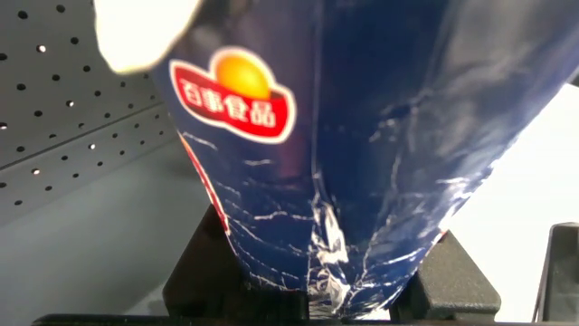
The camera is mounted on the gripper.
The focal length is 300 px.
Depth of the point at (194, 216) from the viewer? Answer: 0.291 m or so.
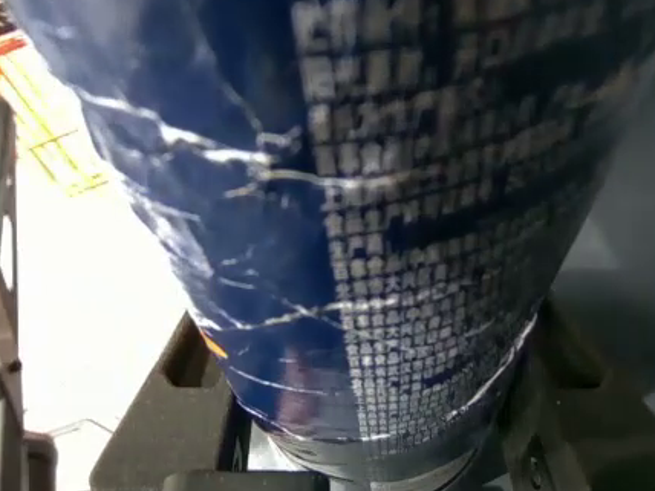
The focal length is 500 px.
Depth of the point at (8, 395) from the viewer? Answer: 0.332 m or so.
